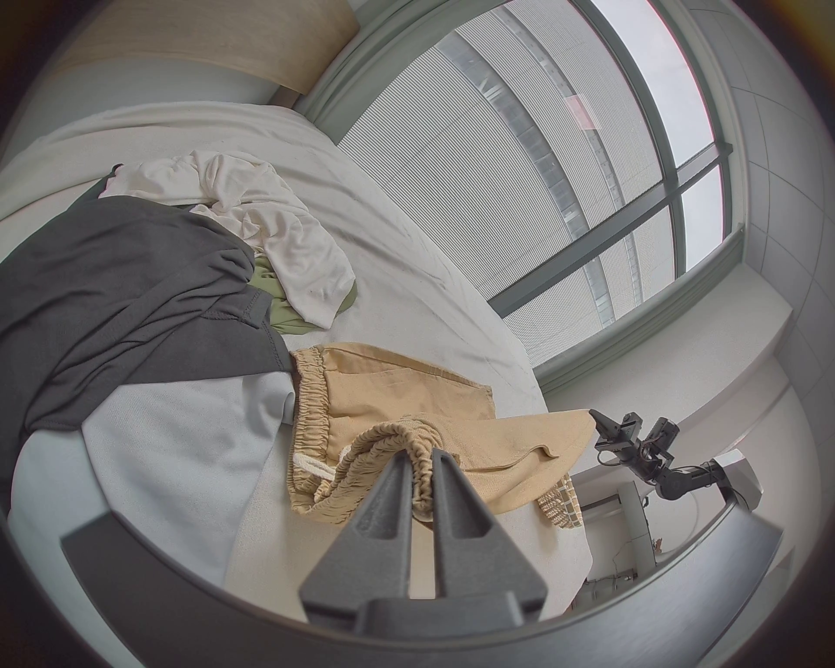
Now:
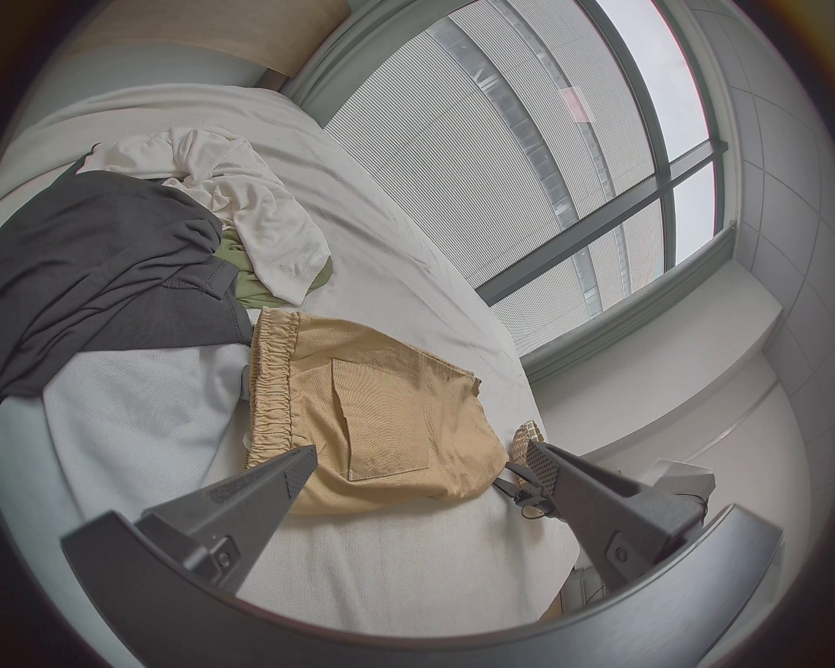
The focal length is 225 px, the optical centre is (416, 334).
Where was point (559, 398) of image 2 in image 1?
[573, 408]
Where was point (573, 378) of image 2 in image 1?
[587, 388]
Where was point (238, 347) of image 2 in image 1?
[279, 375]
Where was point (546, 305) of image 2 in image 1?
[558, 316]
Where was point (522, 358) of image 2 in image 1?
[535, 369]
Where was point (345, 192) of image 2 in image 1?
[362, 211]
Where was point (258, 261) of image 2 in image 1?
[290, 288]
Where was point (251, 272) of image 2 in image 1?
[283, 298]
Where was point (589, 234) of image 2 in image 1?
[601, 243]
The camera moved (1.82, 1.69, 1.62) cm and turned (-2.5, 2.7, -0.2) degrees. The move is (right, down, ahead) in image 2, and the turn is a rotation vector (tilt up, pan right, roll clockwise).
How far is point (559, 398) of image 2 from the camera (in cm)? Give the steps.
In image 1: (573, 408)
Lens distortion: too large to triangulate
Estimated depth ≈ 175.6 cm
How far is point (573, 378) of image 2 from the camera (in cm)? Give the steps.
In image 1: (587, 388)
Lens distortion: too large to triangulate
Estimated depth ≈ 174.7 cm
